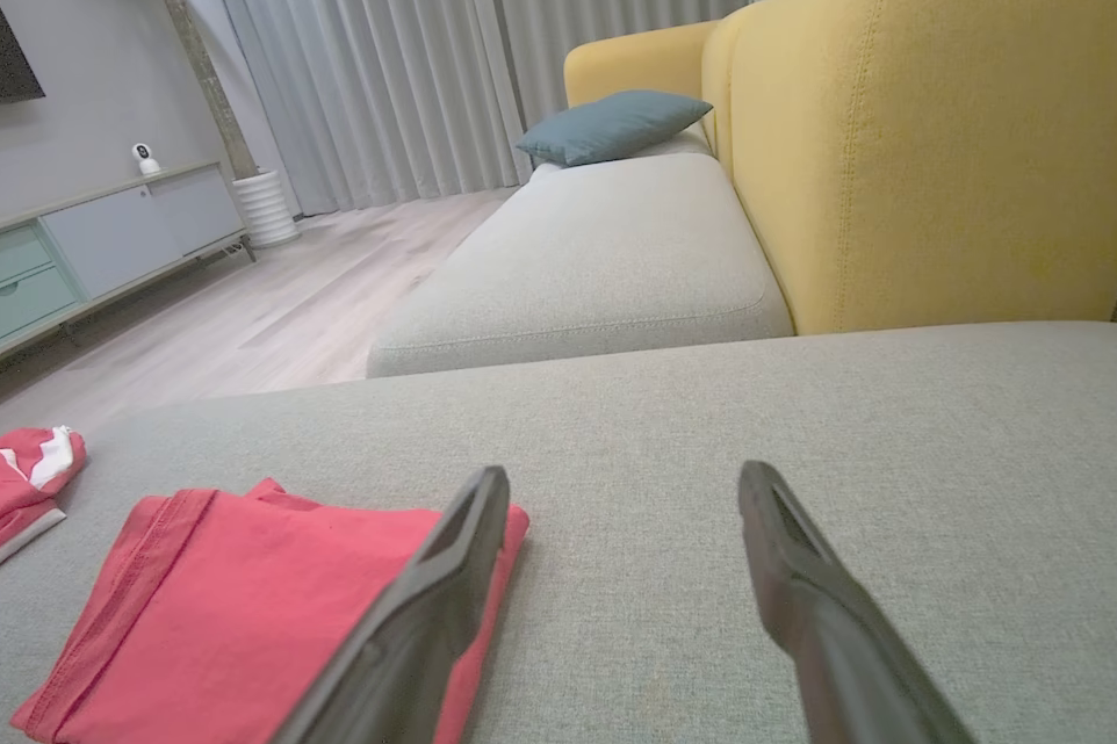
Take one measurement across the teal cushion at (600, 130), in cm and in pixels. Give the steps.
Actual size ~ 52.4 cm
Edge pixels: (531, 154), (696, 99)
Size in pixels = sqrt((696 - 531)**2 + (154 - 99)**2) = 174 px
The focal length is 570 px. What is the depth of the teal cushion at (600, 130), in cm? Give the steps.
Depth = focal length * actual size / size in pixels = 570 * 52.4 / 174 = 171.7 cm
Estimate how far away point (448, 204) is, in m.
3.444
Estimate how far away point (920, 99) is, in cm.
48.5
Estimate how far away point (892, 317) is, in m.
0.591
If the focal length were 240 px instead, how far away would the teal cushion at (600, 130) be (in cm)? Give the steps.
Depth = focal length * actual size / size in pixels = 240 * 52.4 / 174 = 72.3 cm
